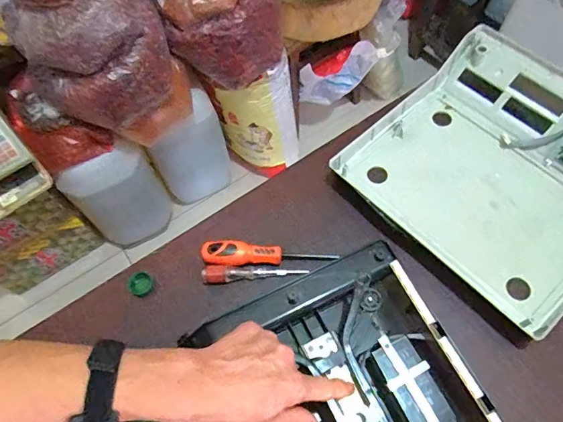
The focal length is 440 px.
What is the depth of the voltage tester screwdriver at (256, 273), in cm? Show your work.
Opposite edges: (201, 273), (308, 273)
Real size across the line of sight ≈ 14.2 cm
Size in the image = 308 - 201 = 107 px
Depth = focal length * real size / size in the image = 440 * 14.2 / 107 = 58.4 cm
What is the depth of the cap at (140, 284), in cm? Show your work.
Opposite edges: (126, 284), (153, 284)
Real size across the line of sight ≈ 3.6 cm
Size in the image = 153 - 126 = 27 px
Depth = focal length * real size / size in the image = 440 * 3.6 / 27 = 58.7 cm
